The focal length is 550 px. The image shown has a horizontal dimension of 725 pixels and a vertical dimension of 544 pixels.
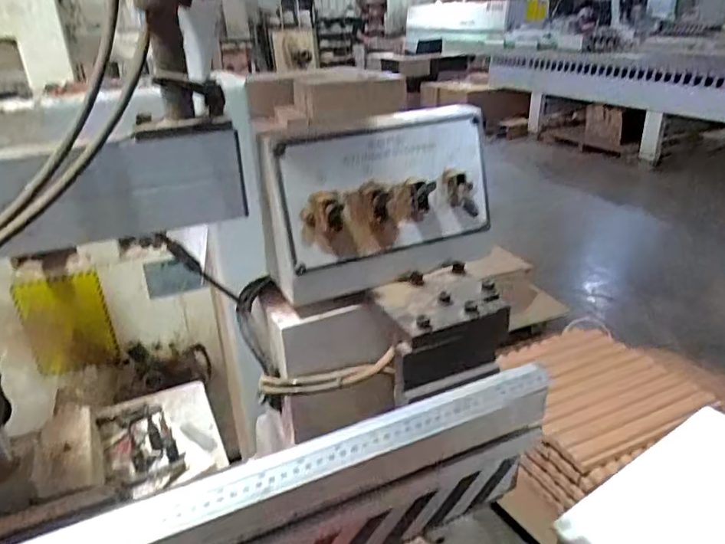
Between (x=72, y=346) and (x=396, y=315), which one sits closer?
(x=396, y=315)

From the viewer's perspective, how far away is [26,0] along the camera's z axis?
118.4 cm

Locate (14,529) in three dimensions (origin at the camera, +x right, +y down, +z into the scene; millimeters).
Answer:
(-364, 269, 572)

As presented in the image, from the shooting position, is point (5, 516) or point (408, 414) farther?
point (5, 516)

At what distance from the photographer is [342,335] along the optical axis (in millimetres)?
554

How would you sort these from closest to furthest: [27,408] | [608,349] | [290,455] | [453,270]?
1. [290,455]
2. [453,270]
3. [27,408]
4. [608,349]

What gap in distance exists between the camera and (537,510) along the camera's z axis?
153.8 centimetres

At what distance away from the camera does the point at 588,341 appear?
6.079 ft

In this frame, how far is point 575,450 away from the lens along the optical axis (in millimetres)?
1429

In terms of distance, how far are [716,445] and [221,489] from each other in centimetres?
75.3

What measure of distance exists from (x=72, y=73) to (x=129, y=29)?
3.311 ft

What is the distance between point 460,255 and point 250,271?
64.8cm

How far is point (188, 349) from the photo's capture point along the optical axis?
1.58 meters

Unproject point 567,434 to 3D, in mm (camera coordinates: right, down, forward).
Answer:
(551, 438, 1472)

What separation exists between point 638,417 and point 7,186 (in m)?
1.59

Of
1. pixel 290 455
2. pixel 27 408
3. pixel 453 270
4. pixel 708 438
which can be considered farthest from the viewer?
pixel 27 408

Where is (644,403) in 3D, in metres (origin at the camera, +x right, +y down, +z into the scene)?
(0.814, 0.380, 1.582)

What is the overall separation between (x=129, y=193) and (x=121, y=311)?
118.1 cm

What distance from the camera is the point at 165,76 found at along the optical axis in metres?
0.41

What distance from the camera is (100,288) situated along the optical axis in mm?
1491

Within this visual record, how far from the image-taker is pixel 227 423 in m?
1.78

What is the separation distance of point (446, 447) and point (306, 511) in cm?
13.2

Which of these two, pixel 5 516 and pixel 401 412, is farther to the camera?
pixel 5 516
